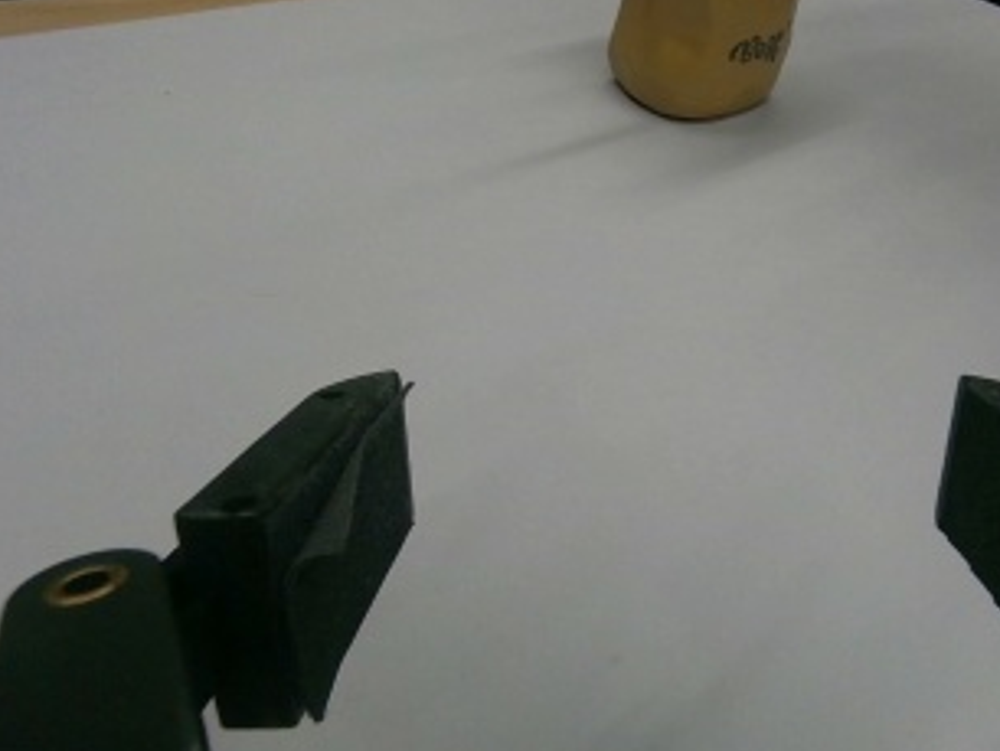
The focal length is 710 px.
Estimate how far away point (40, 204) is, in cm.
23.2
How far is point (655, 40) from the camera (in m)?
0.308
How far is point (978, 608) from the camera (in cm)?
17.5
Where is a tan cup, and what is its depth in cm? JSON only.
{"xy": [704, 47], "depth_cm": 30.1}
